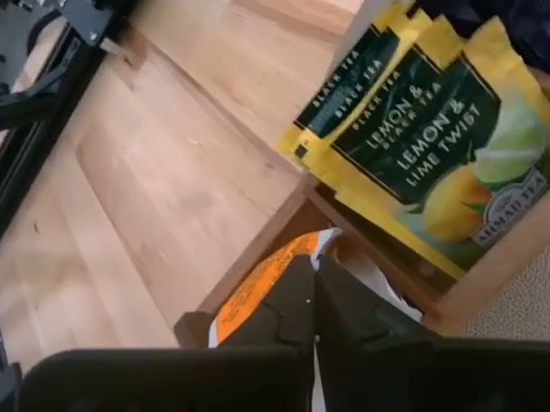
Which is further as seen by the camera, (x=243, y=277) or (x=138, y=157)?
(x=138, y=157)

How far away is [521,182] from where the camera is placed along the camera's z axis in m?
0.12

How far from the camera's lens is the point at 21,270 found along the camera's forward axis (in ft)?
1.28

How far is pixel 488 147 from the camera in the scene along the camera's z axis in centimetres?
11.9

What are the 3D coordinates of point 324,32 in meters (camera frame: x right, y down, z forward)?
(0.031, -0.108, 0.231)

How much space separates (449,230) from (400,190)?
0.02 meters

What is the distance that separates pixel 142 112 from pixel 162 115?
0.094ft

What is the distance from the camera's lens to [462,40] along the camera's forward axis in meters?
0.12

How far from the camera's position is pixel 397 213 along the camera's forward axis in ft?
0.43

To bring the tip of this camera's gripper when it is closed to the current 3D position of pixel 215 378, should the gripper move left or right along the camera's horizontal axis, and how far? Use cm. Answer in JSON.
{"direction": "left", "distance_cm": 1.6}

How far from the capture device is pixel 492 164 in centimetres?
12.1

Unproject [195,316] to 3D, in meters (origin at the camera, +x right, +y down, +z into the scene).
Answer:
(-0.035, 0.048, 0.161)

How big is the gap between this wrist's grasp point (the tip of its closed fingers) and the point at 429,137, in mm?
59

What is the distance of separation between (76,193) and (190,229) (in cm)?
16.9

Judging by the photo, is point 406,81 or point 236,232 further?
point 236,232

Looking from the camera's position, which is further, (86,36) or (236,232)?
(86,36)

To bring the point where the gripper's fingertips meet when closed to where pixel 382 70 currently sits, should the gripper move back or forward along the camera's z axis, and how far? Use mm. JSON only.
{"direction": "forward", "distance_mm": 21}

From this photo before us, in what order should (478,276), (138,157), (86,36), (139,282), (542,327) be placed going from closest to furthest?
(478,276) → (542,327) → (139,282) → (138,157) → (86,36)

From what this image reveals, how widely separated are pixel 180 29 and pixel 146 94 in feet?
0.21

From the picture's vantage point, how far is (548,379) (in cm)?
3.5

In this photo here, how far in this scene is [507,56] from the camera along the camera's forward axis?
0.11 m

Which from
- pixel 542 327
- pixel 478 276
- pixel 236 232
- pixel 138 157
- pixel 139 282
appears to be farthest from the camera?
pixel 138 157

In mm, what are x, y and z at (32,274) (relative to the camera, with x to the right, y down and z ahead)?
(-246, 69, 374)

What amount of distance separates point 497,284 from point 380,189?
1.83 inches

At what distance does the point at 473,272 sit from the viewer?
0.11m

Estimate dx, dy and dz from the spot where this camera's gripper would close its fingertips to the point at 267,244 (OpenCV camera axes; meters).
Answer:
(-0.014, -0.003, 0.052)

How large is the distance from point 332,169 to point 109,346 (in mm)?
244
